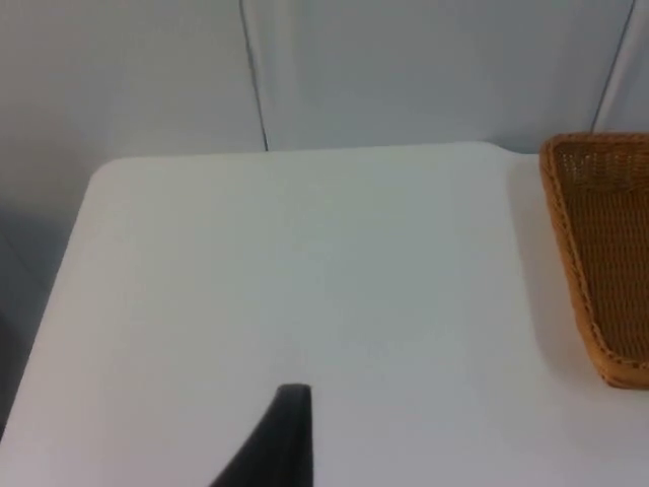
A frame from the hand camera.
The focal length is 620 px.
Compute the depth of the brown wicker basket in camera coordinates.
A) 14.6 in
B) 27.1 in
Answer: B
